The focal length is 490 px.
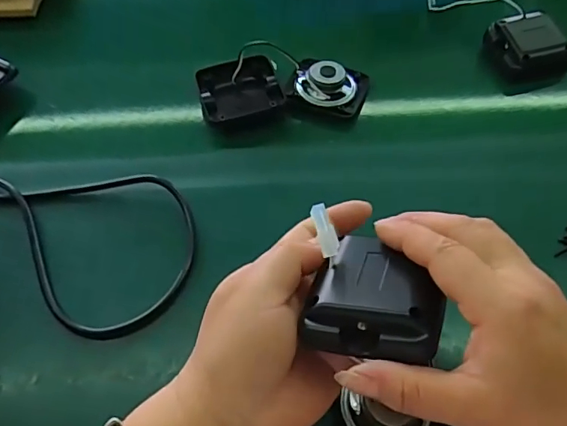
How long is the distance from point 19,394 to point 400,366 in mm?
243

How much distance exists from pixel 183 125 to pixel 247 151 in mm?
63

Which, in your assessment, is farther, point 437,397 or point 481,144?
point 481,144

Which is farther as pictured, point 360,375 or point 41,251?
point 41,251

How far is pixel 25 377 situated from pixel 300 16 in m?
0.612

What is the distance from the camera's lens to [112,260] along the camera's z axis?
36.6 centimetres

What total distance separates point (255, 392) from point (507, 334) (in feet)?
0.360

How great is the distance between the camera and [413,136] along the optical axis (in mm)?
441

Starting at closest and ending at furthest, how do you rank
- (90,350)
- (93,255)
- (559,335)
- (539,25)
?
(559,335) < (90,350) < (93,255) < (539,25)

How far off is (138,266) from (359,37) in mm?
549

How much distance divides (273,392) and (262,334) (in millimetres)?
30

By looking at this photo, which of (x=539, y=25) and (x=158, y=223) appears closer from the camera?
(x=158, y=223)

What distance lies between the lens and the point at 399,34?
0.742 meters

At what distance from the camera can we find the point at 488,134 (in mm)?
420

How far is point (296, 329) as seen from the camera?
232 mm

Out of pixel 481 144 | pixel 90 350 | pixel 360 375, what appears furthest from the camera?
pixel 481 144

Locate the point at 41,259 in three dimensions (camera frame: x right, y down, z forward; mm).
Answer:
(-172, 33, 367)

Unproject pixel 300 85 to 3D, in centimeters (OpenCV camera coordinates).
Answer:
(1.6, -11.8, 45.6)

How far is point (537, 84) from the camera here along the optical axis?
0.477m

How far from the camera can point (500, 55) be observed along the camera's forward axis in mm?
463

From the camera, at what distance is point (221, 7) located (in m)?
0.694

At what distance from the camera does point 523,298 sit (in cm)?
19.3

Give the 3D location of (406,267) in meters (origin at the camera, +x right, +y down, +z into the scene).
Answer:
(0.060, 0.027, 0.239)
